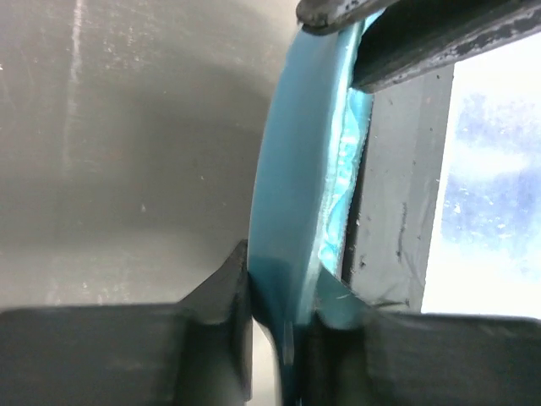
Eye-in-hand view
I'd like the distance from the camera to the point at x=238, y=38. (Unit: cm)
about 21.4 cm
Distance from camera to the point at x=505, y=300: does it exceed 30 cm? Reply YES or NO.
YES
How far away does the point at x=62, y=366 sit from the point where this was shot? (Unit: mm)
about 31 mm
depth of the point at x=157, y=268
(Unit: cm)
about 19.9 cm
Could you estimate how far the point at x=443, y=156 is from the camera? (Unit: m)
about 0.352 m
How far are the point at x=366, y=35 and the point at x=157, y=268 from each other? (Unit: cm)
about 17.7 cm
